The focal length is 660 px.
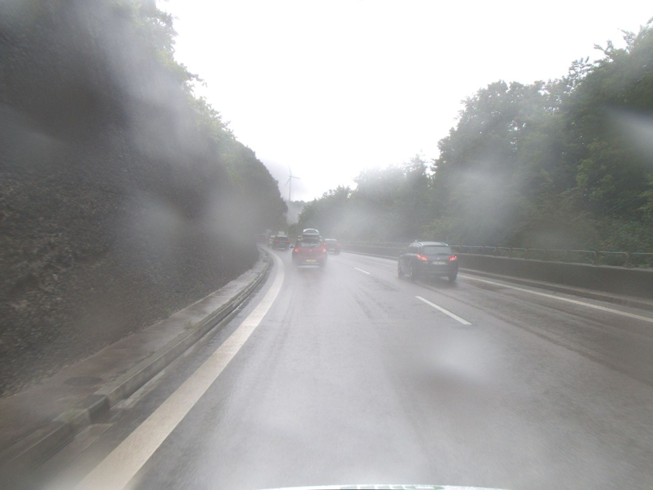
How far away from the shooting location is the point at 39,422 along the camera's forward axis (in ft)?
17.5

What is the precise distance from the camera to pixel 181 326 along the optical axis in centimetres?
1054

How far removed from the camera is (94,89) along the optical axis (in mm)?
10788

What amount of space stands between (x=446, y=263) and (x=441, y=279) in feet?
1.99

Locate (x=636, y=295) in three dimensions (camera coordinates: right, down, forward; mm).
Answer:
(8066, 1245, 16817)

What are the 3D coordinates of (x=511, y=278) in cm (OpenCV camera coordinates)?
(713, 123, 2513)

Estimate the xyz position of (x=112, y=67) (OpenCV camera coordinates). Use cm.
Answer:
(-383, -303, 1197)

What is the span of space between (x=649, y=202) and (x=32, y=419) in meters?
31.9

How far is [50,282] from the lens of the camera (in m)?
7.20

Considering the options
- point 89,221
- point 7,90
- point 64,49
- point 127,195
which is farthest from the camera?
point 127,195

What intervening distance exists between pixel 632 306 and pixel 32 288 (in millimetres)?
13597

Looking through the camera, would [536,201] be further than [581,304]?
Yes

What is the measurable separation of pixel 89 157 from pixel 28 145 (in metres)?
2.10

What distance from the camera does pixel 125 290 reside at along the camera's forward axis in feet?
31.0

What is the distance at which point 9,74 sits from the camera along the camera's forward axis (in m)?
7.52

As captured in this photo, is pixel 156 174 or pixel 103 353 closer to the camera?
pixel 103 353

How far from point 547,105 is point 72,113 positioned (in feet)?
143

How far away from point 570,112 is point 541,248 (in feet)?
43.0

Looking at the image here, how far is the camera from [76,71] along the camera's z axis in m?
10.0

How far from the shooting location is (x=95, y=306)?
8.36 meters

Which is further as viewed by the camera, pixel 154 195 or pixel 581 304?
pixel 581 304

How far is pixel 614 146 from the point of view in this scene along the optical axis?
141ft

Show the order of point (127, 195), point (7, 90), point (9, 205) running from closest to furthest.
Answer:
point (9, 205)
point (7, 90)
point (127, 195)
